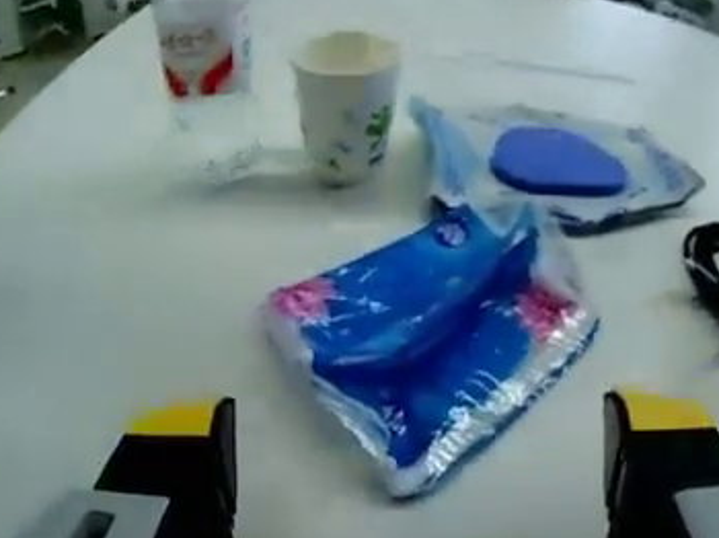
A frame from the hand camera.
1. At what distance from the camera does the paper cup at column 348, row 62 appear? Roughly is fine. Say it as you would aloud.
twenty-seven centimetres
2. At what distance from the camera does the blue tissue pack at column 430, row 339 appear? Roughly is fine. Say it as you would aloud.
seventeen centimetres
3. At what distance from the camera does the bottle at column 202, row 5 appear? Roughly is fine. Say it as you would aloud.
nineteen centimetres
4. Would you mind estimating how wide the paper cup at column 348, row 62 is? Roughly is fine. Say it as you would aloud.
five centimetres
